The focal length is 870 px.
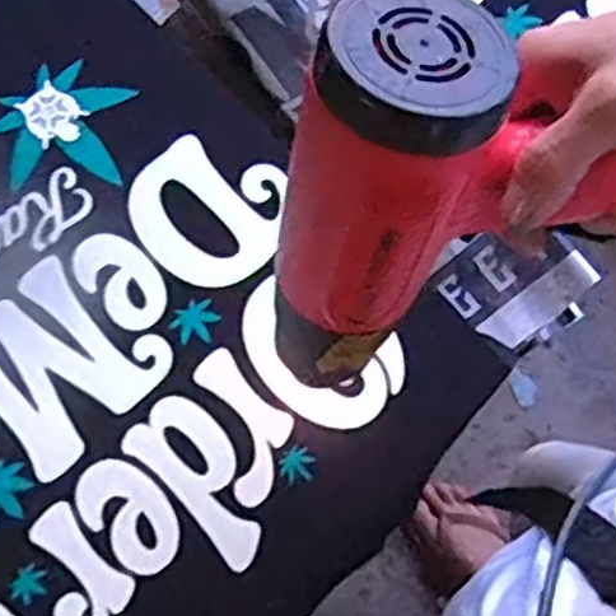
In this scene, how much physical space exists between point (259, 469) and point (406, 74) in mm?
313

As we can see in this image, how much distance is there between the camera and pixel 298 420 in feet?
1.78

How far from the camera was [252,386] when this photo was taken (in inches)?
21.47

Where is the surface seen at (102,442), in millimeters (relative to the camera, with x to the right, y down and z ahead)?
(-117, 74, 540)

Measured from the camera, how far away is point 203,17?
0.98 metres

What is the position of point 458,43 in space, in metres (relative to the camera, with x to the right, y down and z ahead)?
(0.052, -0.091, 0.287)

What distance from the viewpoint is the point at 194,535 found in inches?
20.92

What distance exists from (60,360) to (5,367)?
0.03m

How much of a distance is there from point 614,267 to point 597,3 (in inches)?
34.29

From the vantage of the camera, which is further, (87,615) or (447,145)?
(87,615)

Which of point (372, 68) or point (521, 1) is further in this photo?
point (521, 1)

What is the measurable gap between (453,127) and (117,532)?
1.144 ft

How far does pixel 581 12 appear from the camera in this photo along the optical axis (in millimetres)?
590

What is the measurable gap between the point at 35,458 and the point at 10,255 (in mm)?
125

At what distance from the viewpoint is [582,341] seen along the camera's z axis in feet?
4.72

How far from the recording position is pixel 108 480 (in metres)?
0.54

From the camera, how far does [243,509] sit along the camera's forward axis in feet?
1.75

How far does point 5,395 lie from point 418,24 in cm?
36.5

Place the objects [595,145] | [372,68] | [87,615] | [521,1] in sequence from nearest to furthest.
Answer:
1. [372,68]
2. [595,145]
3. [87,615]
4. [521,1]

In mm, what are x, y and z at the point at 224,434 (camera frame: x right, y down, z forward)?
(-47, 71, 540)

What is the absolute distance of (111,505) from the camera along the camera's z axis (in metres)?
0.53

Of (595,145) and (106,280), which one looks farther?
(106,280)

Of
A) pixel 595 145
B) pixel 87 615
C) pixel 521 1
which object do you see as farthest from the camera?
pixel 521 1
